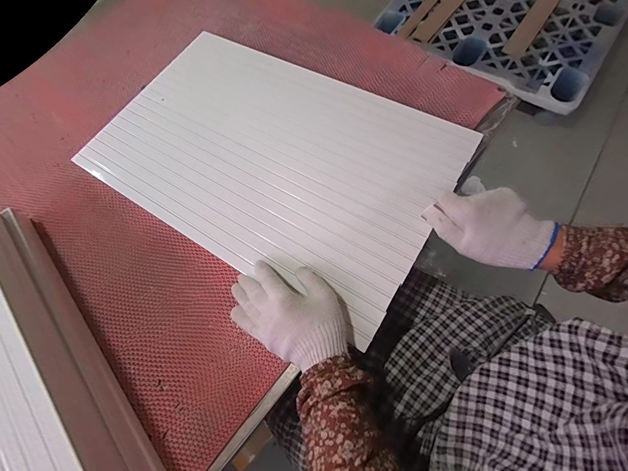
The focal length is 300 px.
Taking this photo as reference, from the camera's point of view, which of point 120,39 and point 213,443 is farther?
point 120,39

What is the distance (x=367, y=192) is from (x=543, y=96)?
110.2 centimetres

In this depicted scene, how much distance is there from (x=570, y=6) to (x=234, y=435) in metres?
1.798

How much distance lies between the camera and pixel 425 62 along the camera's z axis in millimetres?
548

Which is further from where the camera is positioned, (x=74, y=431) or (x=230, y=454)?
(x=230, y=454)

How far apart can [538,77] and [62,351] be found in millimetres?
1580

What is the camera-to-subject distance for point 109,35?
2.206ft

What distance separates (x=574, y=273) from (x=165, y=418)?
508 millimetres

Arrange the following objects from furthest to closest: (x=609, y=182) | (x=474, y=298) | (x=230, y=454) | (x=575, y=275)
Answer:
(x=609, y=182) → (x=474, y=298) → (x=230, y=454) → (x=575, y=275)

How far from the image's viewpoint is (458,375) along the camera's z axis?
378 millimetres

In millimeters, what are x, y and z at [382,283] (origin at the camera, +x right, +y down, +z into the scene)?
(91, 63, 399)

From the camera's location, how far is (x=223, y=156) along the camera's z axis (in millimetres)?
504

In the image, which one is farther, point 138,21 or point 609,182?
point 609,182

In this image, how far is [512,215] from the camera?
352 millimetres

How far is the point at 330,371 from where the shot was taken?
1.054 ft

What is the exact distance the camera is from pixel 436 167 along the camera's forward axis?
454 mm

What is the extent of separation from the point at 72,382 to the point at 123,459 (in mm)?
103

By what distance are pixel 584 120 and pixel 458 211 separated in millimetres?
1284

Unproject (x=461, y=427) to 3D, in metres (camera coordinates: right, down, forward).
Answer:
(0.158, 0.206, 0.322)

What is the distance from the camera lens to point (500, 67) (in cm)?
118.0

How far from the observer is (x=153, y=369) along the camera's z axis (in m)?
0.405

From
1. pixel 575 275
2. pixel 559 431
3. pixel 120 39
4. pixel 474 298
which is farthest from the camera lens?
pixel 120 39

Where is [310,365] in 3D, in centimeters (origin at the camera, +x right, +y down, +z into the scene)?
(-0.3, 14.5, 33.8)
